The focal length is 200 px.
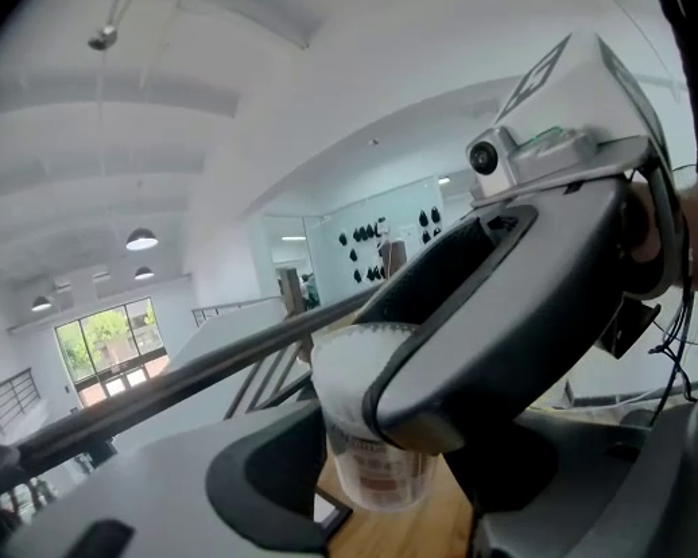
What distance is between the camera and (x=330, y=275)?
14.421 feet

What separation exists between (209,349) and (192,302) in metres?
5.615

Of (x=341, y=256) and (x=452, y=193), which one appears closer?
(x=341, y=256)

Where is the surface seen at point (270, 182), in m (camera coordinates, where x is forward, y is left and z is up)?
(2.083, 0.853, 1.029)

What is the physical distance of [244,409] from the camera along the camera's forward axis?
169.2cm

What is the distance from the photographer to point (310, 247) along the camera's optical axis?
4164mm

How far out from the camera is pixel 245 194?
2441mm

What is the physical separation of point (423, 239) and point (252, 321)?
2.711 meters

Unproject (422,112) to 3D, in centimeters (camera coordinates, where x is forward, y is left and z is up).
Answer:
(118.1, -46.8, 119.3)

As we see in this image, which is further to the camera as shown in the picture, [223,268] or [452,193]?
[452,193]

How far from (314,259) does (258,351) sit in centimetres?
368.8

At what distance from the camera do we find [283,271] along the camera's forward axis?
229.6cm

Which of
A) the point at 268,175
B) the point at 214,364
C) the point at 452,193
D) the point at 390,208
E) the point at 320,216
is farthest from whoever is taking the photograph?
the point at 452,193

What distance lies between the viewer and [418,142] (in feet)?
9.403

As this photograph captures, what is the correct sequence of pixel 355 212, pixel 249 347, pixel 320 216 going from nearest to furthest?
1. pixel 249 347
2. pixel 355 212
3. pixel 320 216

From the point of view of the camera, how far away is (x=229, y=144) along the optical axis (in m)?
2.580

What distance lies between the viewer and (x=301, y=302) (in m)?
2.421

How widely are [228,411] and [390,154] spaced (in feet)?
13.502

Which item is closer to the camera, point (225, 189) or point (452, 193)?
point (225, 189)

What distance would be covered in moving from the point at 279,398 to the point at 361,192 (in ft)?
12.109

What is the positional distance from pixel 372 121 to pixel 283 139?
1.030m

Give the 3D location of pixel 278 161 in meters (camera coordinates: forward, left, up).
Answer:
(1.952, 0.740, 1.203)

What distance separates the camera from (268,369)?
198.7 centimetres
